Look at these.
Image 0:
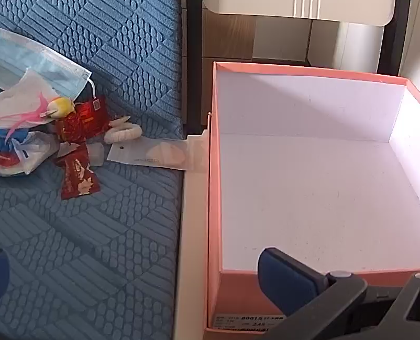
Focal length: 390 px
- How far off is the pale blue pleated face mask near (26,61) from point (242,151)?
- 332 millimeters
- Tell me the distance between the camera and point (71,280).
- 362 millimeters
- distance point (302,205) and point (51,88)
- 380 millimeters
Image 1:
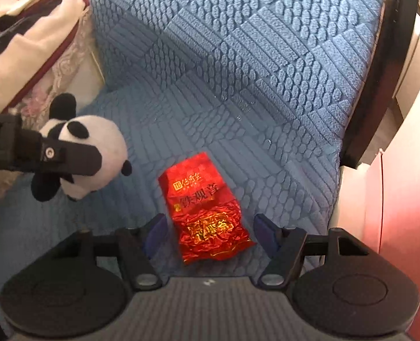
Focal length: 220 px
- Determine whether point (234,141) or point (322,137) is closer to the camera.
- point (322,137)
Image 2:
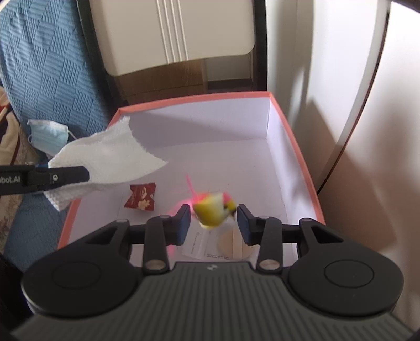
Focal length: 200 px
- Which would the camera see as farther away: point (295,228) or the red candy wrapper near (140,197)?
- the red candy wrapper near (140,197)
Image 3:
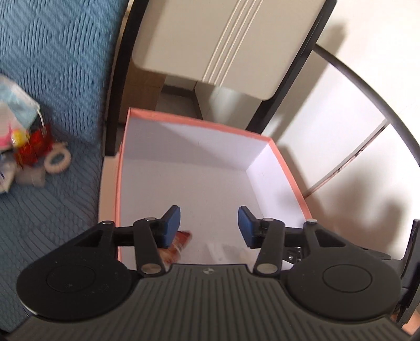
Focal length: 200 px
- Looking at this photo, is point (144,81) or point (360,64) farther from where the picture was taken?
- point (144,81)
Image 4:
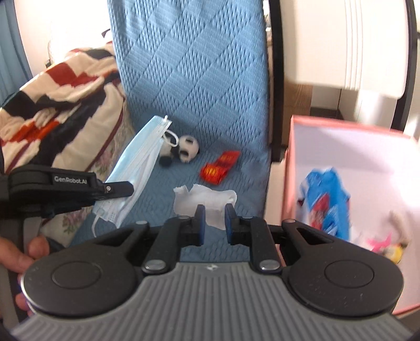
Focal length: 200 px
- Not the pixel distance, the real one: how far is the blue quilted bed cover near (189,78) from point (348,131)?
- 334 millimeters
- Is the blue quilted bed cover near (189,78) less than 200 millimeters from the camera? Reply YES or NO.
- NO
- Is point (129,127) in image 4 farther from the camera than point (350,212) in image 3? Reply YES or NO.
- YES
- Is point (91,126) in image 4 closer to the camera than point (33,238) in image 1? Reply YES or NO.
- NO
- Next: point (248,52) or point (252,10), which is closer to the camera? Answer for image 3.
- point (252,10)
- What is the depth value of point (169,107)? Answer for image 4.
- 416 millimeters
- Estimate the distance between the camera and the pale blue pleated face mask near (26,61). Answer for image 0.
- 491 millimeters
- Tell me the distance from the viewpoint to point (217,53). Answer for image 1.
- 189 millimeters
